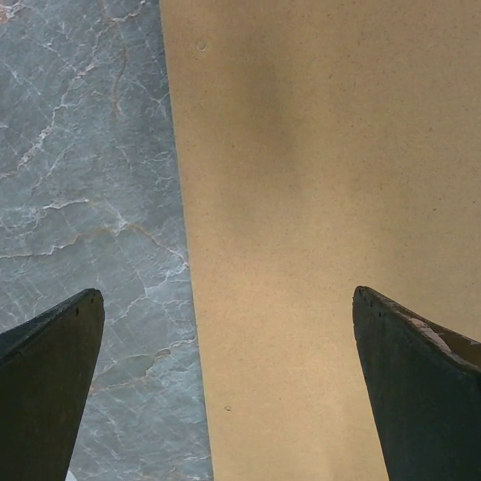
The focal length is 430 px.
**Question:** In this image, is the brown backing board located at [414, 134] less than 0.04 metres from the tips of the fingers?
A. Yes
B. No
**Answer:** B. No

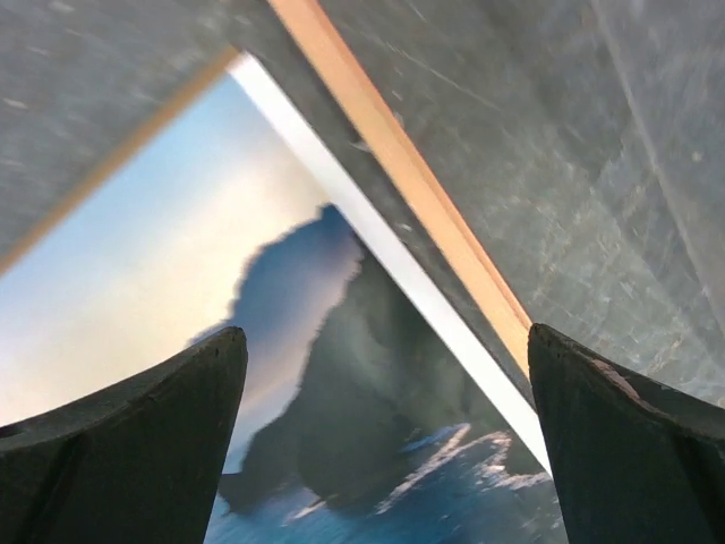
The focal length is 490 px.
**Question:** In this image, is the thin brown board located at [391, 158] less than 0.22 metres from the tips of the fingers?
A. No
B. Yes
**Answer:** B. Yes

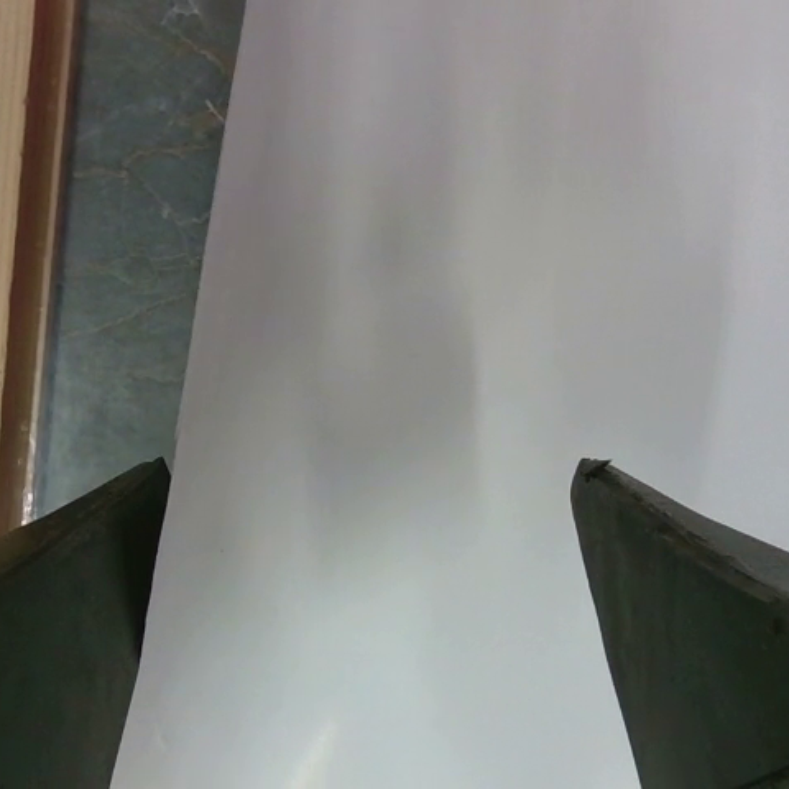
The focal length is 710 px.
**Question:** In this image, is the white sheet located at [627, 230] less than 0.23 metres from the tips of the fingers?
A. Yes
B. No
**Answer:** A. Yes

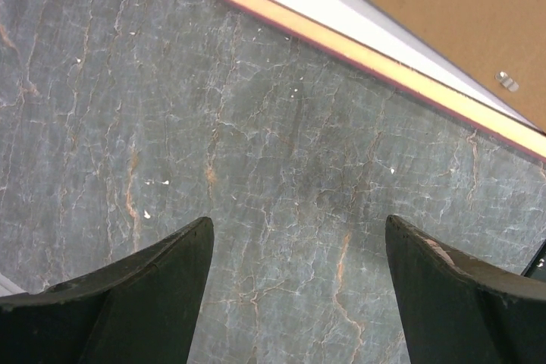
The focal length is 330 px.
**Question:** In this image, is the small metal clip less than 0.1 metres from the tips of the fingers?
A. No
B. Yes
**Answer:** A. No

